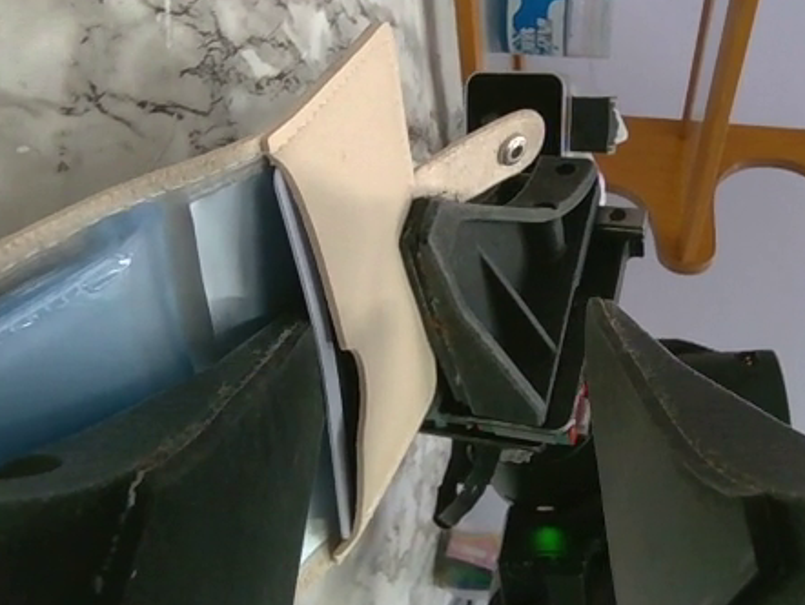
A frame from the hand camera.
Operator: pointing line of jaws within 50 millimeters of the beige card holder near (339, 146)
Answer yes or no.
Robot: yes
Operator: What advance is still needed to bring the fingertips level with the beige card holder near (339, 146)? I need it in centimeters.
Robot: About 2.2 centimeters, forward only.
